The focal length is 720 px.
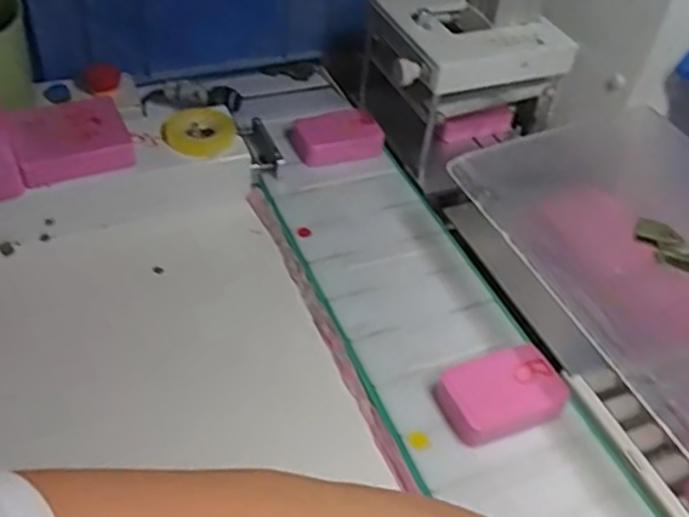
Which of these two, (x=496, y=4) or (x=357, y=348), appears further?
(x=496, y=4)

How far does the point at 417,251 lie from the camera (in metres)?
0.542

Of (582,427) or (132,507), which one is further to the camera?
(582,427)

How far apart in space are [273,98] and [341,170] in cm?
14.5

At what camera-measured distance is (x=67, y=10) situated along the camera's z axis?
0.610 m

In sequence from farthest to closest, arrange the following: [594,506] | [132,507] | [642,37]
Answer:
[642,37] > [594,506] > [132,507]

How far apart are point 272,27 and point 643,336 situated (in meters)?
0.455

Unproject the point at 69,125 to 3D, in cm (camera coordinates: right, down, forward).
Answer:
(-20.2, -9.8, 52.7)

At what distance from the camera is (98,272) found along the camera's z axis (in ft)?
1.831

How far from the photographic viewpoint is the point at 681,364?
51.0cm

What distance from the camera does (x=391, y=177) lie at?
1.980 feet

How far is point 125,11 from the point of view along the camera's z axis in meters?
0.630

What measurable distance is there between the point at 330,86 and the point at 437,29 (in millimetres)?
164

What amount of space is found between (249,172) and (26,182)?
161mm

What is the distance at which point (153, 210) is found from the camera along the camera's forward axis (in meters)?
0.543

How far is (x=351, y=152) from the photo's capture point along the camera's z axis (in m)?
0.607

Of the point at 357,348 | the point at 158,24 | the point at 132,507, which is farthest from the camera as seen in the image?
the point at 158,24

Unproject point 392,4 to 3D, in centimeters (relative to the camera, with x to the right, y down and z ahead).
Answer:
(4.1, -21.8, 61.7)

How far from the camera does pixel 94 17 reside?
0.628 metres

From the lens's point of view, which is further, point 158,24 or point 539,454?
point 158,24

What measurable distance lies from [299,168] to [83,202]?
0.174 metres

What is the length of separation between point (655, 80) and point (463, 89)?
14.7 centimetres

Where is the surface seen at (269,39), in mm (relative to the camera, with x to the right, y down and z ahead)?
(-77, -225, 738)
